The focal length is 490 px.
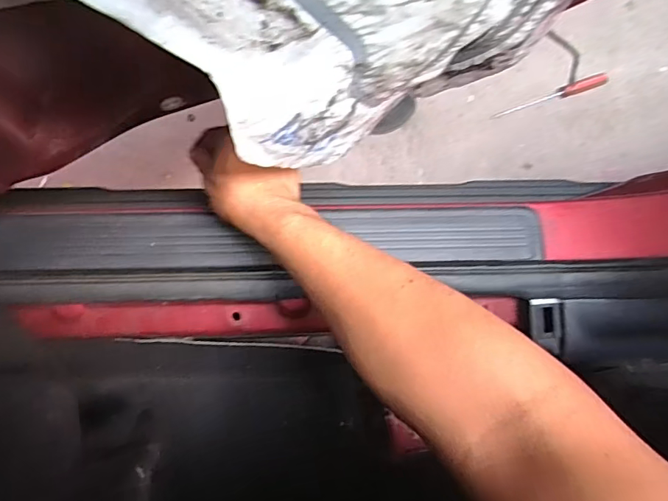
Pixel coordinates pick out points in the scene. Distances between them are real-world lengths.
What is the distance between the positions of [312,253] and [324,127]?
3.46 inches

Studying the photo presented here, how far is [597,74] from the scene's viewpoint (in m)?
0.967

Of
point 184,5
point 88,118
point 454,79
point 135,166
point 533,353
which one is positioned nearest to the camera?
point 184,5

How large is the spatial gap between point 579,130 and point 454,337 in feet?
2.778

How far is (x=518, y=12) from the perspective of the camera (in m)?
0.338

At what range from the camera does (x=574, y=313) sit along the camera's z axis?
0.463 m

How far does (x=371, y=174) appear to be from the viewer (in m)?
0.912

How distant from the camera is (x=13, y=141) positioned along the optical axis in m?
0.363

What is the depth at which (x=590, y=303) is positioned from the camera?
457 mm

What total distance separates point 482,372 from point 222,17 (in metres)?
0.213

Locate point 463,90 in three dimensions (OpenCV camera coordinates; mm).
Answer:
(242, -302, 946)

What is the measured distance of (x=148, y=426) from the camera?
476 millimetres

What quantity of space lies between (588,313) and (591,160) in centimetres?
61.7

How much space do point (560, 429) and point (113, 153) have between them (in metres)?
0.837

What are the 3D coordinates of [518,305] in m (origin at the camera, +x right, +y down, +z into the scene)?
(0.174, 0.052, 0.485)

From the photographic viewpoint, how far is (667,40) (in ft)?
3.290

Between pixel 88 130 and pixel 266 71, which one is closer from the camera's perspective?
pixel 266 71

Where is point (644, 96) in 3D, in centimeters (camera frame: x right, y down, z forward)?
(58.5, -29.3, 98.4)

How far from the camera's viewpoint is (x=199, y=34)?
190 mm

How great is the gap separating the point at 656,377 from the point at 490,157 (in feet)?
1.837

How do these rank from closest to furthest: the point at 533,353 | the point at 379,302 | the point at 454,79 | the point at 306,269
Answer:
the point at 533,353, the point at 379,302, the point at 306,269, the point at 454,79

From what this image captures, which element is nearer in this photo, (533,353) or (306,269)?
(533,353)

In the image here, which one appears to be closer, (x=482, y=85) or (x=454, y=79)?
(x=454, y=79)
